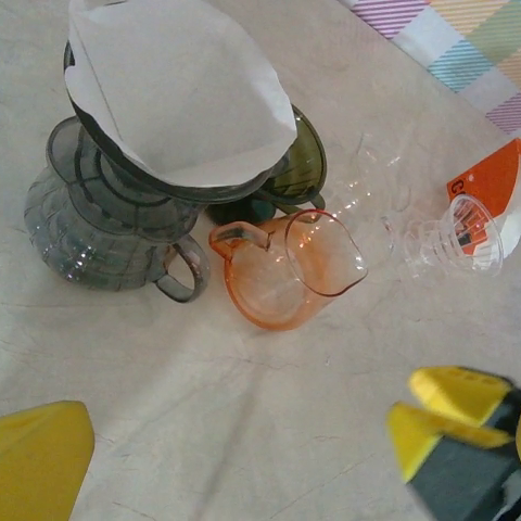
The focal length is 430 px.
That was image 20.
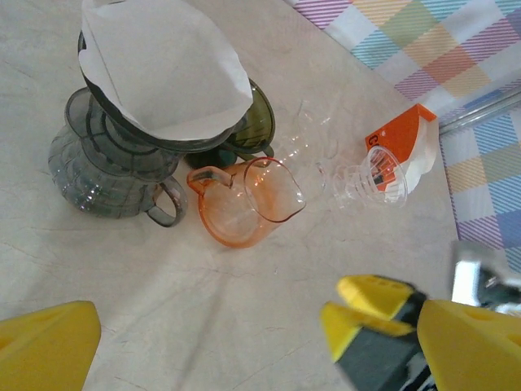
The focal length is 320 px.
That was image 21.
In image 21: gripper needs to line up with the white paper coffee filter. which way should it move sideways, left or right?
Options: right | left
left
